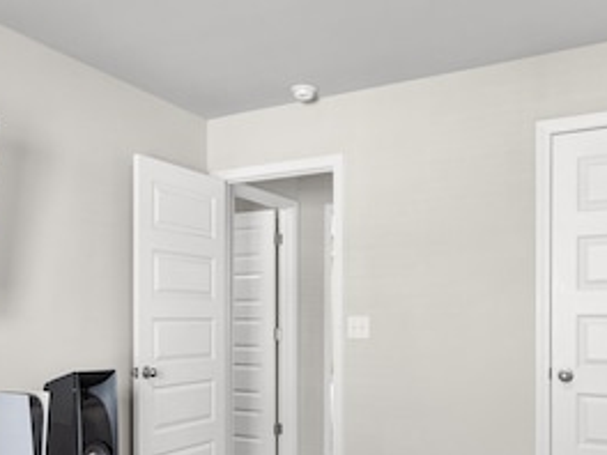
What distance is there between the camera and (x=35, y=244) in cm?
300

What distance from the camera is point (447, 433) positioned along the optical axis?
3.39 m

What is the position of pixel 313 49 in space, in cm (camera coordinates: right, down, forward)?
(4, -81, 329)

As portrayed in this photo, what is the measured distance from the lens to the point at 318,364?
17.5ft

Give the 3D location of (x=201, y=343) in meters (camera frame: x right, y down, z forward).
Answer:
(-0.60, 0.68, 3.78)

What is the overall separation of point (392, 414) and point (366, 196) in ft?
3.94

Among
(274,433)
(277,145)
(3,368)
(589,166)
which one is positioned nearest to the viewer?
(3,368)

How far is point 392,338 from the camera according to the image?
11.8ft

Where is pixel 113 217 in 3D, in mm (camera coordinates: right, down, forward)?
(-988, -42, 3453)

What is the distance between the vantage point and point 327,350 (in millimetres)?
5437

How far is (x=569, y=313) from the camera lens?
10.6 ft

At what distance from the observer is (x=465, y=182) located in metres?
3.53

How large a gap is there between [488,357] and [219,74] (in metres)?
1.98

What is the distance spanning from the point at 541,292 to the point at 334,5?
1623 millimetres

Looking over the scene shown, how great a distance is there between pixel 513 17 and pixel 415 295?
1.37 m

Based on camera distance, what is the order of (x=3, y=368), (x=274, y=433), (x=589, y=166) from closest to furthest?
(x=3, y=368) < (x=589, y=166) < (x=274, y=433)

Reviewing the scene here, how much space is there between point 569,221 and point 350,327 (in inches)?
48.3

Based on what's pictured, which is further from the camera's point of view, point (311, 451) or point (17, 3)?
point (311, 451)

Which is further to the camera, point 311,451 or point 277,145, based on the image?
point 311,451

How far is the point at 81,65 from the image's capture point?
337 cm

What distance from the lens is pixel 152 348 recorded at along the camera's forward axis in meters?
3.40

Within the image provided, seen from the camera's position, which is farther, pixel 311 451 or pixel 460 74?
pixel 311 451

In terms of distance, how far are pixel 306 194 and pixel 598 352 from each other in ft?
9.34
